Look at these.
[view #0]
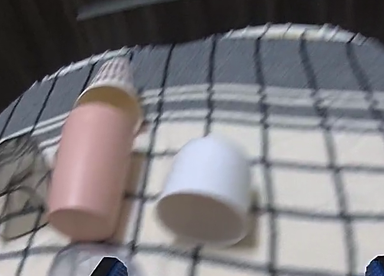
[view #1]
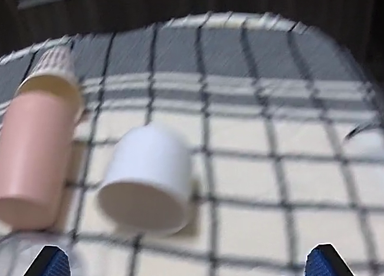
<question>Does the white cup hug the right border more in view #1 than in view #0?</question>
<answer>no</answer>
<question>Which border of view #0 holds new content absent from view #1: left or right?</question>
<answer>left</answer>
